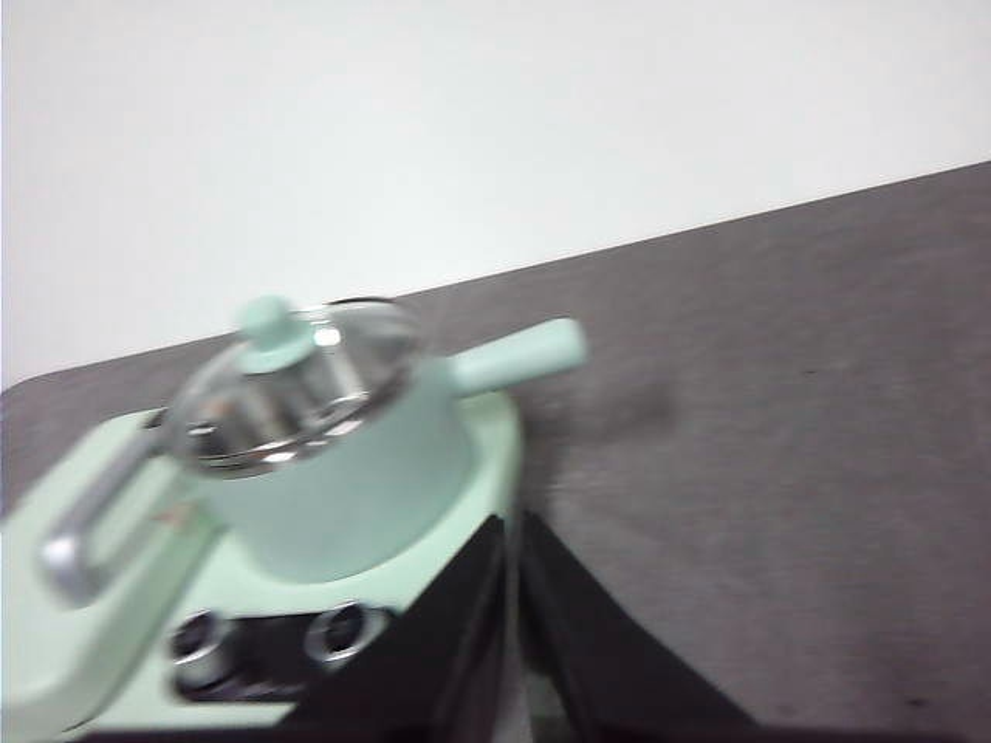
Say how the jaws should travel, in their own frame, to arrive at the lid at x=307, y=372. left 11.0 centimeters, then down 6.7 centimeters, then forward 25.0 centimeters
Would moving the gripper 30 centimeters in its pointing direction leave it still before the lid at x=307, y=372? no
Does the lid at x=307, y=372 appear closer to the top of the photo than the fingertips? yes
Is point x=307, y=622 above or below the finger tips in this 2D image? below
